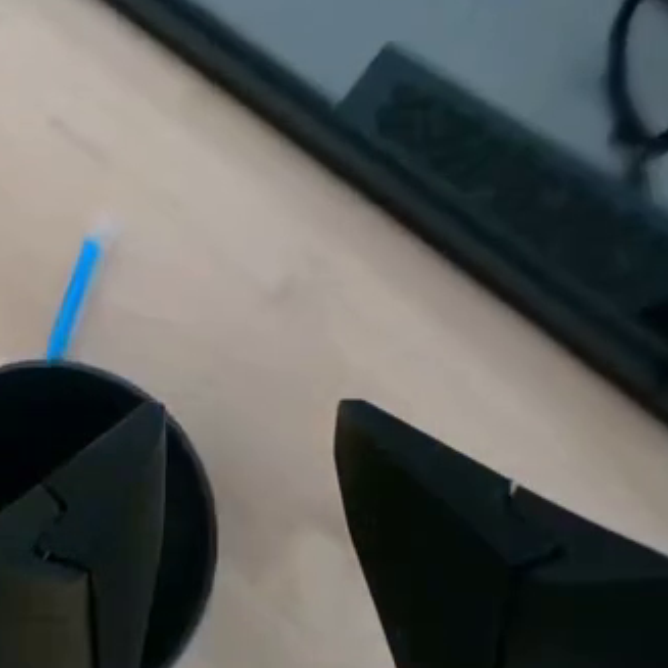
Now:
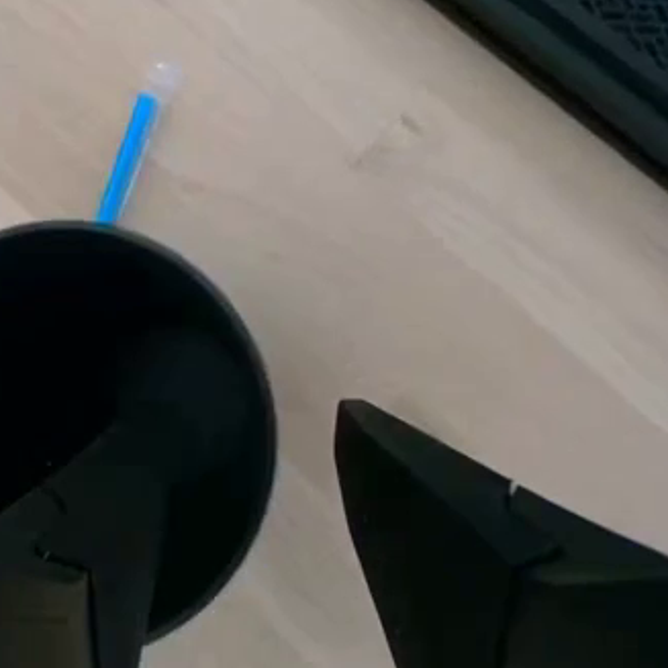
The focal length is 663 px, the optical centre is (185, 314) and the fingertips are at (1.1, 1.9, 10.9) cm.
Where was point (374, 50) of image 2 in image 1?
[283, 203]
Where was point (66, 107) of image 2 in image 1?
[21, 252]
